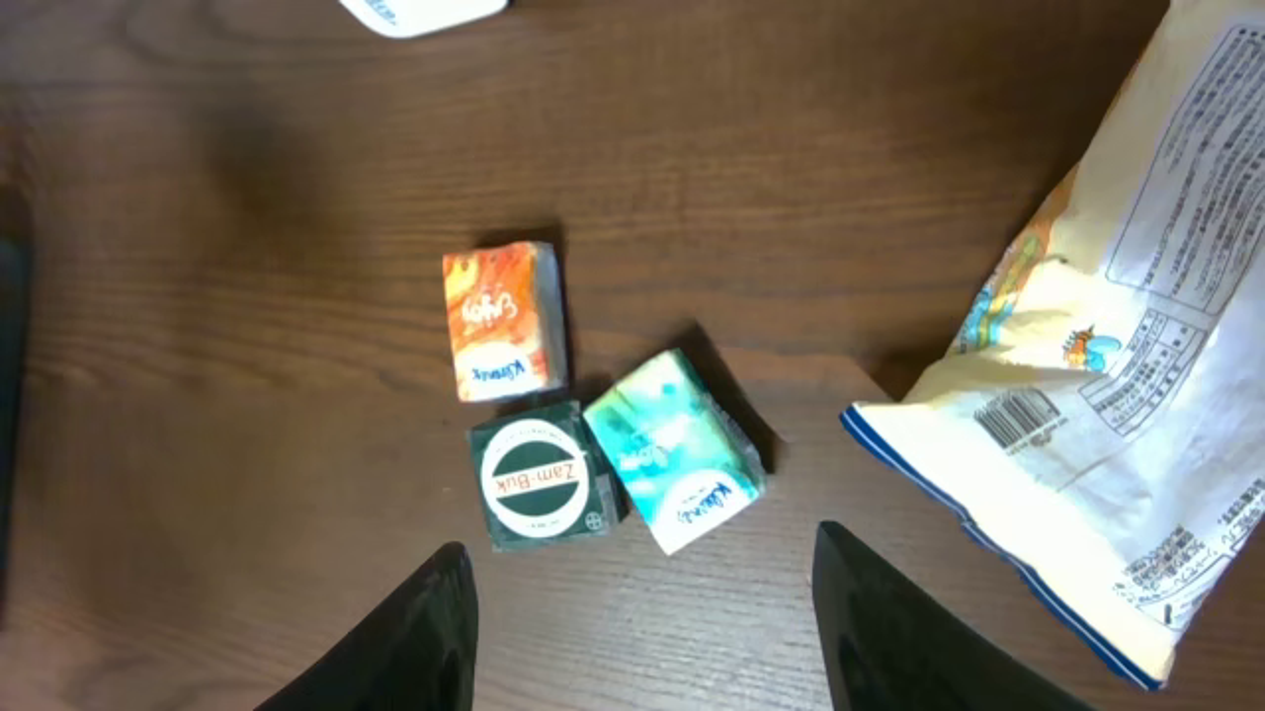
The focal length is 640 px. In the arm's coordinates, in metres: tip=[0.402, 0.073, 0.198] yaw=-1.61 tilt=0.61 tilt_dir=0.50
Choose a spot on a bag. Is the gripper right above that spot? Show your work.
Bag: pixel (1127, 376)
Where the gripper would land: (782, 468)
Error right in the picture ≈ 0.119 m
Error up in the picture ≈ 0.038 m
Picture right, in the arm's axes = (cos(yaw), sin(yaw)) = (cos(-1.61), sin(-1.61)) = (-0.039, -0.999)
Picture up, in the arm's axes = (-sin(yaw), cos(yaw)) = (0.999, -0.039)
Move = error right × picture right + error up × picture up = 0.119 × (-0.039, -0.999) + 0.038 × (0.999, -0.039) = (0.033, -0.120) m
Target = tip + move = (0.402, 0.073) + (0.033, -0.120) = (0.435, -0.047) m
Length of the move = √(0.033² + (-0.120)²) = 0.124 m
Lined up (within 0.02 m)? 0.124 ≥ 0.02, so no
